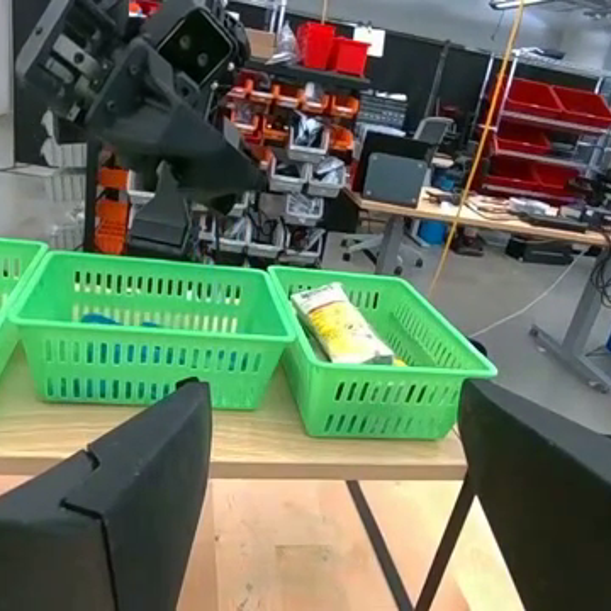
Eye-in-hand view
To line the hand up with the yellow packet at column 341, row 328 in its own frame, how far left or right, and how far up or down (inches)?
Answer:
The gripper should go 1.1 in right and 3.0 in down.
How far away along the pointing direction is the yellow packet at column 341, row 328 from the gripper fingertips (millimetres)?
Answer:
About 220 mm, forward only.
